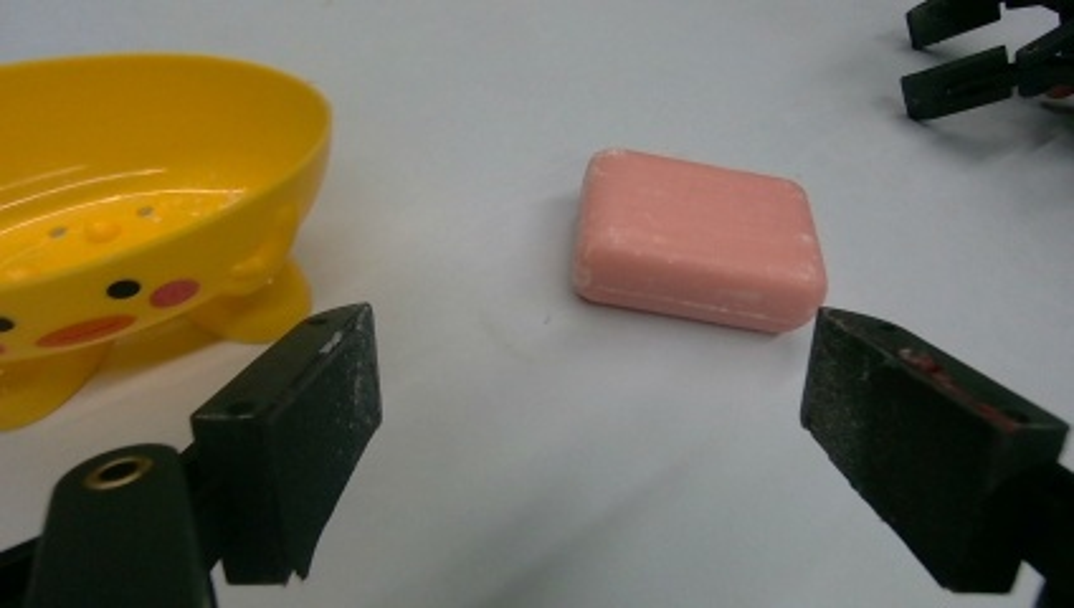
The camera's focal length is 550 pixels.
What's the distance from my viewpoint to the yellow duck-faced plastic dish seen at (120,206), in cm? 15.0 centimeters, roughly.
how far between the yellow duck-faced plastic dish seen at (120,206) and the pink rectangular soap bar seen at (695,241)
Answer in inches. Estimated: 6.5 inches.
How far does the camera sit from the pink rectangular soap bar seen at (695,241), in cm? Close to 16.7 centimeters.
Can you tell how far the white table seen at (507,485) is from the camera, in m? That's 0.146 meters.
